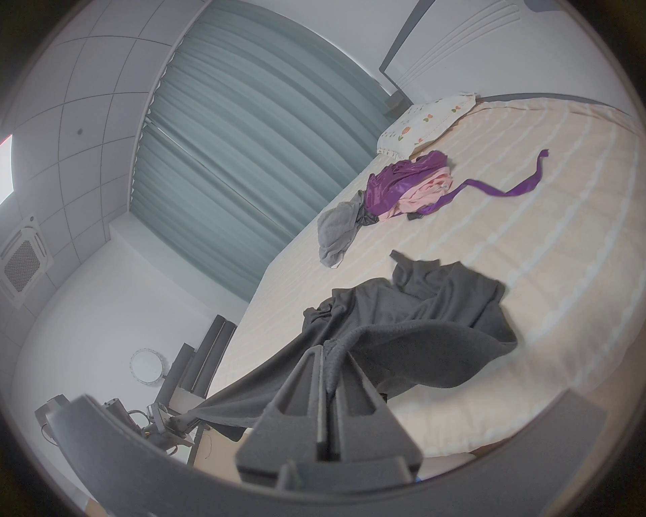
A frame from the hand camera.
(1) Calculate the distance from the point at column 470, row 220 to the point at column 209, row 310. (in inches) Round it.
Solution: 120
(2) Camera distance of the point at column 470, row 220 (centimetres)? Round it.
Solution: 26
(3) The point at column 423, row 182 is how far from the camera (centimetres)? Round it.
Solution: 38
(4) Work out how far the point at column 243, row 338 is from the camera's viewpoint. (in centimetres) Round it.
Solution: 91
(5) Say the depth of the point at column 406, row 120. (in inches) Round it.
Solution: 31
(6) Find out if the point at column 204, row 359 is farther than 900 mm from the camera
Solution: Yes
